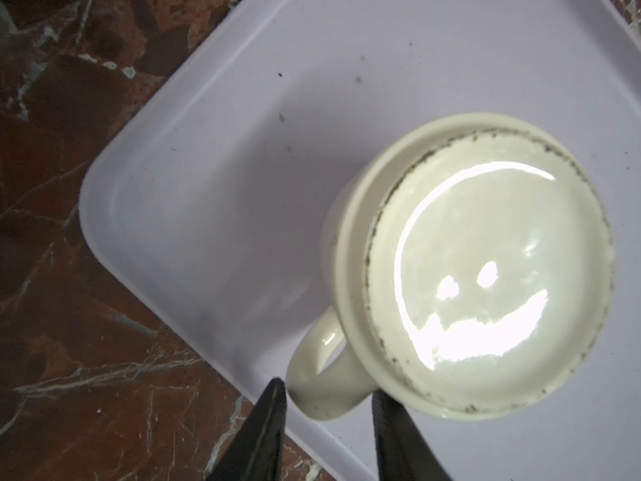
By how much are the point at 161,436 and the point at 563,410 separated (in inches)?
9.31

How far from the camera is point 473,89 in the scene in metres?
0.15

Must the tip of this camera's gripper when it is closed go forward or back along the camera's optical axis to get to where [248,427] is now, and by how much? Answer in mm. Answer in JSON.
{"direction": "back", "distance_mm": 23}

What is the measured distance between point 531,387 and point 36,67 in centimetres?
24.2

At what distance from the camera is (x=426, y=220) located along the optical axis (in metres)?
0.07

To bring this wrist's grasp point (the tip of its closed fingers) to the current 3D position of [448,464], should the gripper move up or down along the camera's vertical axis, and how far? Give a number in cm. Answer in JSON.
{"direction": "down", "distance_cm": 7.4}

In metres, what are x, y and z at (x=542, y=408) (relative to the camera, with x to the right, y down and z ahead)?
(0.135, 0.095, 0.159)

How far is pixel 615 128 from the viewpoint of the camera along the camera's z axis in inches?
6.00

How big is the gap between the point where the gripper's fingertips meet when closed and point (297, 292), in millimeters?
61

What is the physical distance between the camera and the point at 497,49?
14.7 centimetres

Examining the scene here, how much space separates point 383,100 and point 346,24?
0.135ft

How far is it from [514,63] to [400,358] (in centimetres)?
17.1

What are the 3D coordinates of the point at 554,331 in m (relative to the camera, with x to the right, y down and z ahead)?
(0.064, 0.023, 0.072)

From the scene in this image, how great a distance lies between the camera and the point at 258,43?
0.14 metres

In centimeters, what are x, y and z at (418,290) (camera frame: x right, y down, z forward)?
(2.5, 1.2, 6.9)

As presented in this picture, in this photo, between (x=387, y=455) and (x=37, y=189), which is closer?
(x=387, y=455)

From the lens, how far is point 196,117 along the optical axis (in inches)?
5.53

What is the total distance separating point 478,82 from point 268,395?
177mm

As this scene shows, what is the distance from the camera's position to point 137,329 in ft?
0.49

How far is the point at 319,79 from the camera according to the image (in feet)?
0.47

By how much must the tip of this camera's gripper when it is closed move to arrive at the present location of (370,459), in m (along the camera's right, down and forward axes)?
(0.027, 0.067, 0.060)

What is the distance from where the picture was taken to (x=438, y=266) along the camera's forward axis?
0.226 ft

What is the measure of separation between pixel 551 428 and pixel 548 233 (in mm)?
163

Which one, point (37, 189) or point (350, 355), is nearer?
point (350, 355)
